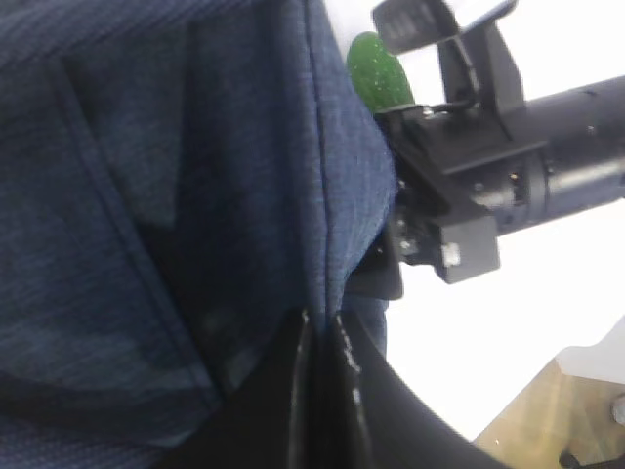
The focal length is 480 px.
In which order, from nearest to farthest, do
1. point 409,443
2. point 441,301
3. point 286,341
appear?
point 409,443 < point 286,341 < point 441,301

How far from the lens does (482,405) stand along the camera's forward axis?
42.7 cm

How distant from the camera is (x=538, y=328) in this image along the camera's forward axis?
474 millimetres

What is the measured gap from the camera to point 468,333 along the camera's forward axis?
0.430 m

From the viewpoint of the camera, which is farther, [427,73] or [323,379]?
[427,73]

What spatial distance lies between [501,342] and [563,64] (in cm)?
30.5

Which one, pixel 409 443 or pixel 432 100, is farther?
pixel 432 100

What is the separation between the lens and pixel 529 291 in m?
0.474

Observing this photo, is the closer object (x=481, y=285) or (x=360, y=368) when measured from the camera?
(x=360, y=368)

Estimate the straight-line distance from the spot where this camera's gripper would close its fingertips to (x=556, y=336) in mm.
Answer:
445

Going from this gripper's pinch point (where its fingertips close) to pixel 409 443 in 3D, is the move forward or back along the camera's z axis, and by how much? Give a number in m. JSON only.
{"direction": "back", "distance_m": 0.054}

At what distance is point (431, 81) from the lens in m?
0.422

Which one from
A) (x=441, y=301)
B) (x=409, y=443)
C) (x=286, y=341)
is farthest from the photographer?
(x=441, y=301)

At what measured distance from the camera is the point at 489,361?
43.9cm

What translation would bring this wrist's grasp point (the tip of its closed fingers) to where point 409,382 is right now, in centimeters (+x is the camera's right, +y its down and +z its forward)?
(7.6, 10.1, 27.1)

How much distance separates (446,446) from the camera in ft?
0.215

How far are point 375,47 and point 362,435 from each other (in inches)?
14.00

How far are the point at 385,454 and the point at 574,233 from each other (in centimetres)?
52.7

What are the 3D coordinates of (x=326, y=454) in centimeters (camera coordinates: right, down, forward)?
(0.3, 4.7, 9.6)

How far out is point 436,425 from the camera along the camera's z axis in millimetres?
71

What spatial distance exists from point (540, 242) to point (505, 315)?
0.288 ft

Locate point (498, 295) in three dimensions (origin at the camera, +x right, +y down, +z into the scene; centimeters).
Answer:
(17.4, 7.2, 45.3)

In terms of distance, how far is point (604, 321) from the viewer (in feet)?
1.726

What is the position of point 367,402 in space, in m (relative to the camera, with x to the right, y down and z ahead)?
(0.009, 0.029, 0.077)

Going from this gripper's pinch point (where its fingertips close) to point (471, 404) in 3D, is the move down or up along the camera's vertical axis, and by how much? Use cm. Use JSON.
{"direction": "down", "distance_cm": 13.0}

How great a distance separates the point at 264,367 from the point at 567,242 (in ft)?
1.649
